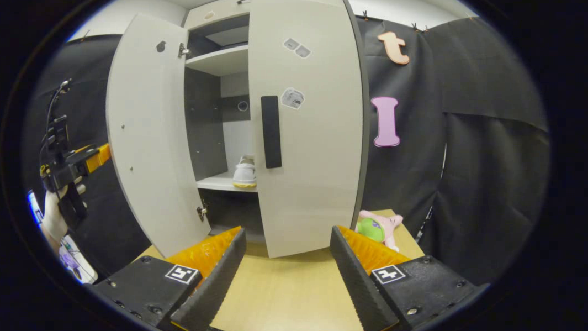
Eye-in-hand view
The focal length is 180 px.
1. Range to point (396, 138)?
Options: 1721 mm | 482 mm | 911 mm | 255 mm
911 mm
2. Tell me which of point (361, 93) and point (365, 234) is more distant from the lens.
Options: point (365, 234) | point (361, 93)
point (365, 234)
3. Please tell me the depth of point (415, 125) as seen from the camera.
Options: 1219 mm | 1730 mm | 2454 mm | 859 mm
859 mm
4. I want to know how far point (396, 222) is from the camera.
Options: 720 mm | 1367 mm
720 mm
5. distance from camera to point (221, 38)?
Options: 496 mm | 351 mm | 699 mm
496 mm
